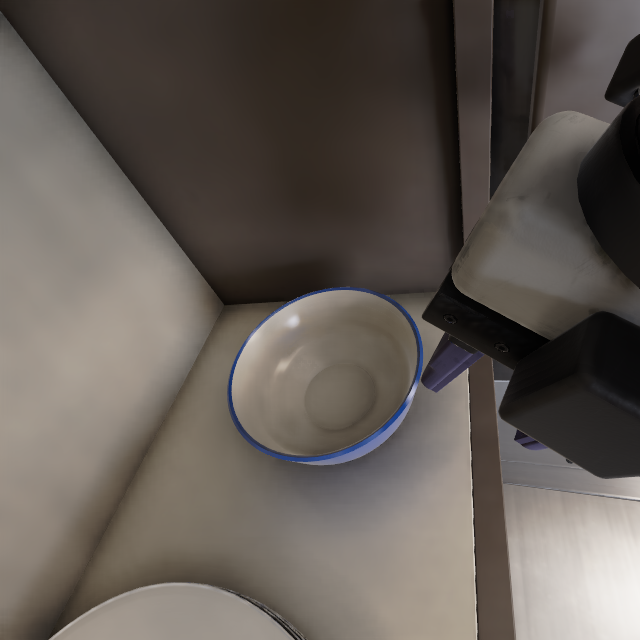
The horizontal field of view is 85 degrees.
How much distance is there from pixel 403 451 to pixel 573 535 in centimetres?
19.6

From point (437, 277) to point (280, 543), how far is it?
10.04 inches

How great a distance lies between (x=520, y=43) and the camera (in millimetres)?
214

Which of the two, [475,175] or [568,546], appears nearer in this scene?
[475,175]

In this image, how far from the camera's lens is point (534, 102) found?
0.193m

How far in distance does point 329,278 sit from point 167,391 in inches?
7.98

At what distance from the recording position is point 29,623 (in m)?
0.240

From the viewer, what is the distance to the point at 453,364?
14.4cm

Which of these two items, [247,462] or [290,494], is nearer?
[290,494]

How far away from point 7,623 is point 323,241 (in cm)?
35.8

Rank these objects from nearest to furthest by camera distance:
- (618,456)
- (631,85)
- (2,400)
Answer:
1. (618,456)
2. (631,85)
3. (2,400)

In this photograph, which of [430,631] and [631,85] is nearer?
[631,85]

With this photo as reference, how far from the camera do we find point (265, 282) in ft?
1.287

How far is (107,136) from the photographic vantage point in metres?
0.294

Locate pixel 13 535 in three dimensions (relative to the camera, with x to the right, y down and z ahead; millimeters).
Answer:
(-205, 144, 234)

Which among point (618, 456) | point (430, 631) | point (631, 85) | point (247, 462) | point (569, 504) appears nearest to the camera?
point (618, 456)

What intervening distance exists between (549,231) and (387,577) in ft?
0.720

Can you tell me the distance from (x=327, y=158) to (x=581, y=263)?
226mm

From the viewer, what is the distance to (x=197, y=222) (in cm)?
34.6

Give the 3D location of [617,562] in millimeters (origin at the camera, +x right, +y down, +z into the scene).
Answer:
(246, 200, 288)

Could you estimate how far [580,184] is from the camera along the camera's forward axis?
0.258 ft

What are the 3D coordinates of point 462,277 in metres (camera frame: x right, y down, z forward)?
(0.040, -0.012, 0.097)

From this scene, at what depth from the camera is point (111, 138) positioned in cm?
29.4
